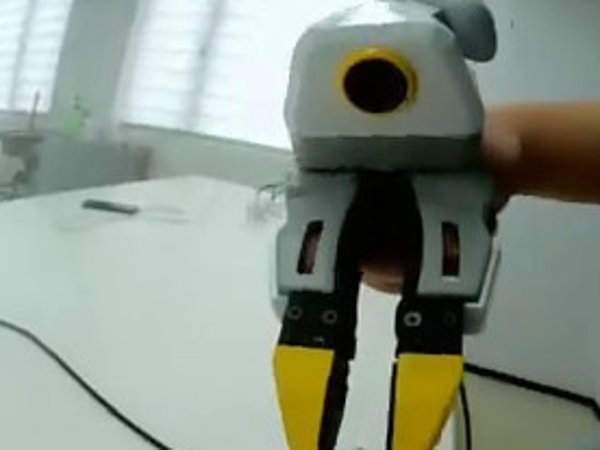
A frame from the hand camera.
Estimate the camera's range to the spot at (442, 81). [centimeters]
Roughly 15.1 centimeters from the viewpoint.
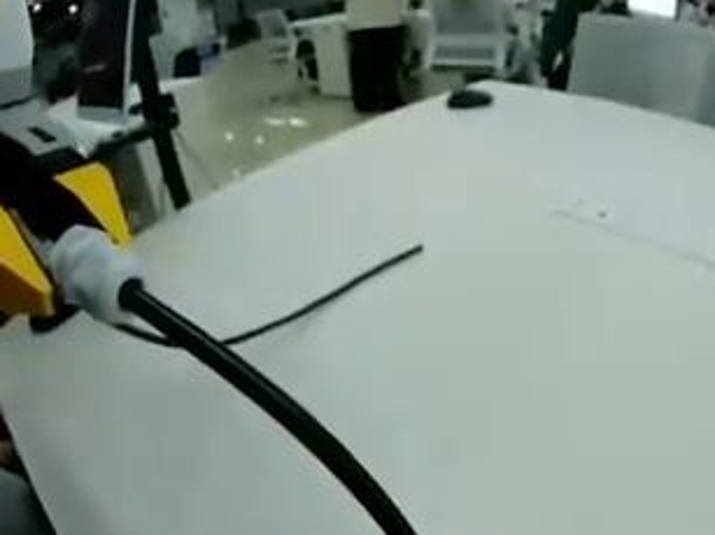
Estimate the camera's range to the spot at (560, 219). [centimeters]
Roughly 53.0 centimeters from the viewpoint.
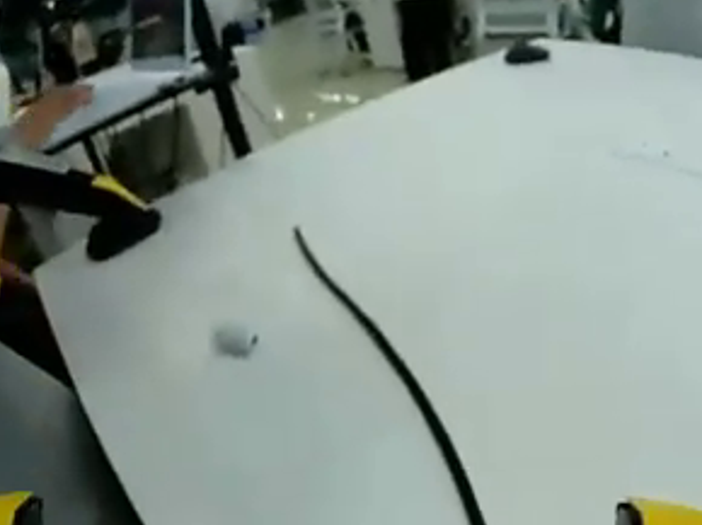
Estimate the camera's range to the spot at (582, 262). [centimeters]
Roughly 37.5 centimeters from the viewpoint.
